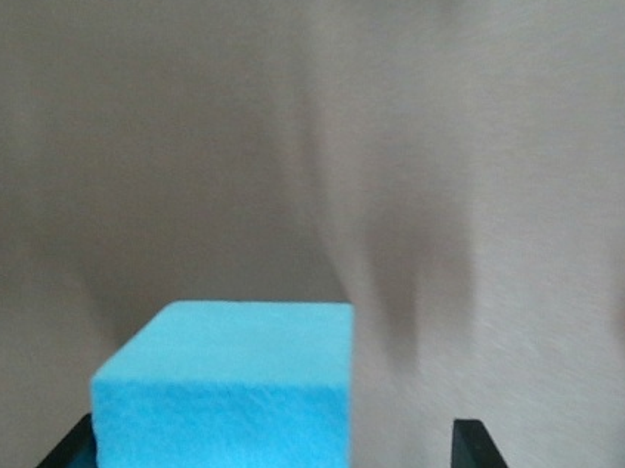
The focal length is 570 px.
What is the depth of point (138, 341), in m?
0.145
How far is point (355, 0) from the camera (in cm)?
16.8
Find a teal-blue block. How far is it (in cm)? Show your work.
Location: (222, 403)
Edge pixels: (98, 440), (347, 440)
Size in pixels = 347 - 98 = 249 px
Real size ≈ 5.5 cm
Depth = focal length * real size / size in pixels = 570 * 5.5 / 249 = 12.6 cm
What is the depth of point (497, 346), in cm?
18.1
